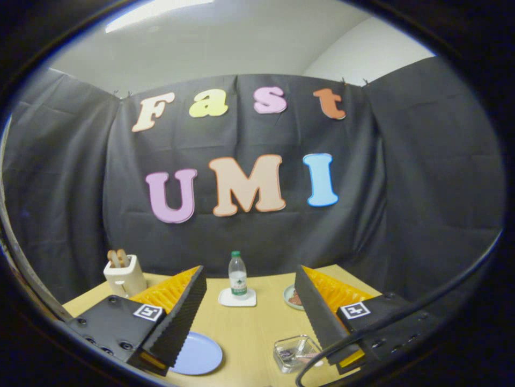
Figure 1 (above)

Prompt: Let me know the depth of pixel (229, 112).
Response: 853 mm

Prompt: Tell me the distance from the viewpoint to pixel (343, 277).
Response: 634 mm

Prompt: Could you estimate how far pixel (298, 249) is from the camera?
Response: 804 mm

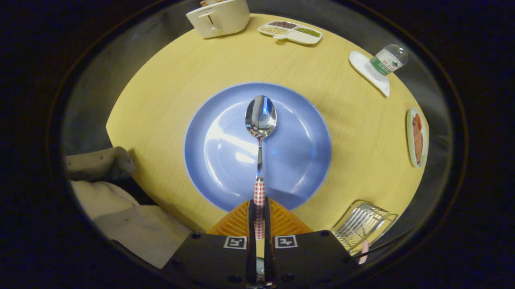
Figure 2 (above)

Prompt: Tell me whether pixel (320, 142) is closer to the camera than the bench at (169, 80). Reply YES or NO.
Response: YES

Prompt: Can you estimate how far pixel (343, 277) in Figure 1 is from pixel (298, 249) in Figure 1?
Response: 275 mm

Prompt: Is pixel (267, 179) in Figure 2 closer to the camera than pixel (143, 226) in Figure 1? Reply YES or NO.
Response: YES

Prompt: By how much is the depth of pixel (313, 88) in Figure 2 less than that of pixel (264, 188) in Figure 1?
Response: 624 mm

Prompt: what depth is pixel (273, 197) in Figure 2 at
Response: 180 mm

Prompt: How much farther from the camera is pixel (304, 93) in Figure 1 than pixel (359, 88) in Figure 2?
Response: 649 mm

